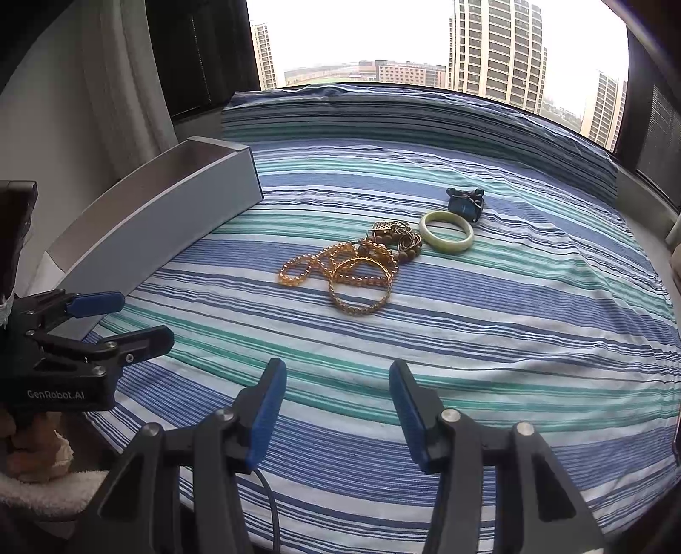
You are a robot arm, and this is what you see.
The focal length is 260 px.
### depth check: point <513, 251> vs point <532, 148>, which is farther
point <532, 148>

### Find the depth of point <311, 483>. Measure in cm. Leave out the unit.
16.4

### Depth-wise, which is further back, point <499, 130> or point <240, 123>?
point <240, 123>

### How much is the distance from point <240, 123> to point <194, 255>? Measure in cm. Leave out the unit.
52.2

### Please give distance of point <499, 130> from point <128, 309>. Measure in cm. Leave out the unit.
82.7

